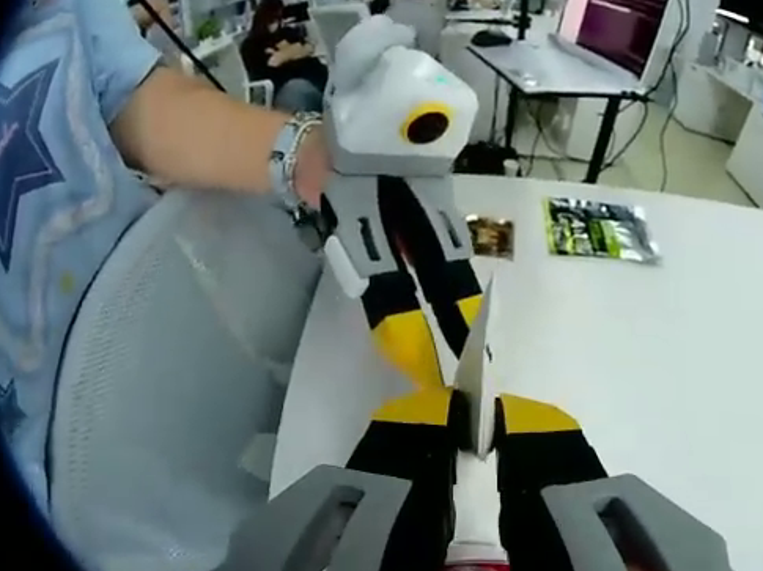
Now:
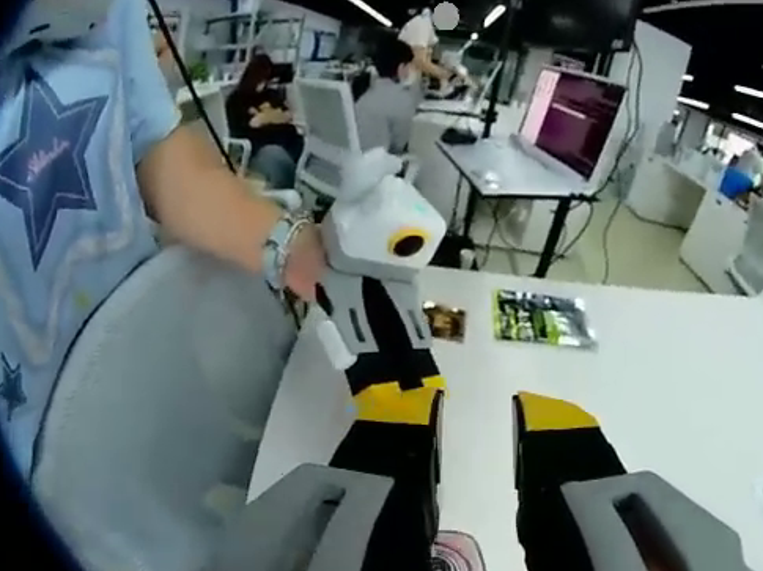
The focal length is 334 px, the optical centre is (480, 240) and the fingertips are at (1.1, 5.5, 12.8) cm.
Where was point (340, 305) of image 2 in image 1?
[347, 216]
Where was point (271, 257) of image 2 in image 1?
[278, 170]
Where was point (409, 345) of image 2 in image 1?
[442, 256]
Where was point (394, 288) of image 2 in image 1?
[420, 186]
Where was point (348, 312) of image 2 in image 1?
[358, 223]
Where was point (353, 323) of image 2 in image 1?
[364, 236]
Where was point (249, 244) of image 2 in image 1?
[253, 163]
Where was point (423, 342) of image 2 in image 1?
[460, 251]
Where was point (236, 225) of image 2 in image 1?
[236, 146]
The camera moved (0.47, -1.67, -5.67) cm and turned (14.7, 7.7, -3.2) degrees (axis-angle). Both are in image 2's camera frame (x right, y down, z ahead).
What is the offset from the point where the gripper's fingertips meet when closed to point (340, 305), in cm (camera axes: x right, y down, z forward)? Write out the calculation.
In image 1: (347, 216)
Lens distortion: too large to triangulate
Estimated depth ~ 22.8 cm
Right of the camera ~ -10.3 cm
Down from the camera ~ 4.8 cm
From the fingertips = (right, down, depth) - fingertips = (-10.3, 4.8, 22.8) - (1.1, 5.5, 12.8) = (-11.4, -0.7, 10.0) cm
Between the fingers? no
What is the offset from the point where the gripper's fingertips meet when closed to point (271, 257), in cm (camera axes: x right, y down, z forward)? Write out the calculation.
In image 1: (278, 170)
Lens distortion: significant, but it mostly cancels in the depth
With the camera's turn undone = (278, 170) rotated by (-14.7, -7.7, 3.2) degrees = (220, 241)
Shift in x = 220 - 271 = -51 px
Pixels from centre = 220 - 480 = -260 px
Depth = (focal length * move right - pixels from centre * move ahead) / shift = (334 * 0.47 - (-260) * (-5.67)) / (-51) = (156.98 - 1474.2) / (-51) = -1317.22 / (-51) = 25.8 cm
Right of the camera ~ -18.9 cm
Down from the camera ~ 1.5 cm
From the fingertips = (right, down, depth) - fingertips = (-18.9, 1.5, 25.8) - (1.1, 5.5, 12.8) = (-20.0, -4.0, 13.0) cm
Between the fingers? no
